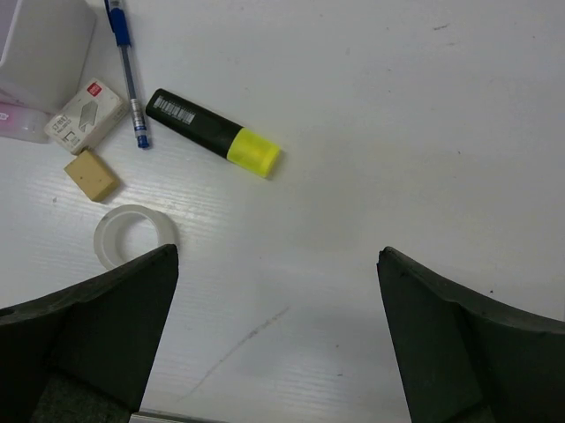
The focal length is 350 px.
(1) What does the black-yellow highlighter measure lengthwise (mm)? A rough figure will do. Say it as you would aloud.
Solution: One hundred five millimetres.
(2) Can you tell how far the blue pen is from the camera (mm)? A rough figure will do. Say it as you would aloud.
Solution: Two hundred seventy millimetres.
(3) What distance is there between the blue pen seen at (124, 48) and the black-yellow highlighter seen at (221, 136) (mm)? A rough figure will do. Say it as you would aloud.
Solution: One hundred nine millimetres.
(4) I'm about to grab the black-yellow highlighter. How wide is it (mm)? A rough figure will do. Say it as you would aloud.
Solution: Twenty-five millimetres.
(5) Estimate how far from the lens the black-yellow highlighter is. Report lengths in mm. A rough figure will do. Say it as you would aloud.
Solution: Two hundred fifty-four millimetres.
